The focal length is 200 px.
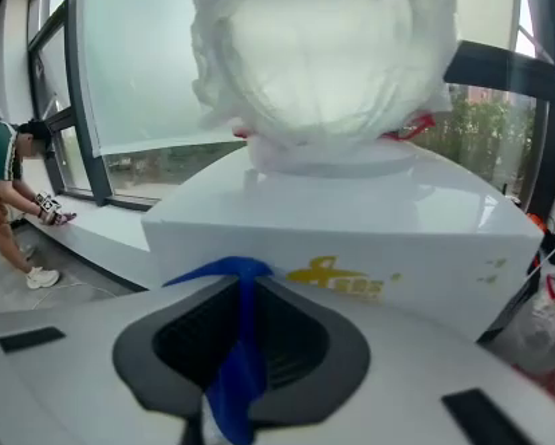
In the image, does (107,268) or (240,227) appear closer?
(240,227)

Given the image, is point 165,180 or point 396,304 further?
point 165,180

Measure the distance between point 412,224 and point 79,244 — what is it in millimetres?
1707

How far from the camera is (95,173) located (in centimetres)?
105.6

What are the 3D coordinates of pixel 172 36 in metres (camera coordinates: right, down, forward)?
(-0.466, -0.827, 0.599)

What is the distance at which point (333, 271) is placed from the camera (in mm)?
115

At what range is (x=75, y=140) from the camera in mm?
1092

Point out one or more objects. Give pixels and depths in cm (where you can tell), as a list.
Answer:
- blue cloth (232, 375)
- plastic-wrapped bottle (314, 0): 7.5 cm

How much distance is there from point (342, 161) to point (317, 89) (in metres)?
0.060

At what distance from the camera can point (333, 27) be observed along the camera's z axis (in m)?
0.084

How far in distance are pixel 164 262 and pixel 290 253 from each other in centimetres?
10.5

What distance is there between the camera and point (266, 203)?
0.441 feet

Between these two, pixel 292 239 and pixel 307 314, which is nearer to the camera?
pixel 307 314

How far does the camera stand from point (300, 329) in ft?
0.251

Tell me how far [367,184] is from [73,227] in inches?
63.60

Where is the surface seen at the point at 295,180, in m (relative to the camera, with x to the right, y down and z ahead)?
(0.015, -0.033, 0.160)

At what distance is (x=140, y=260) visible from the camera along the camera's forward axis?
85.0 centimetres

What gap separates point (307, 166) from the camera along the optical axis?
0.163 meters
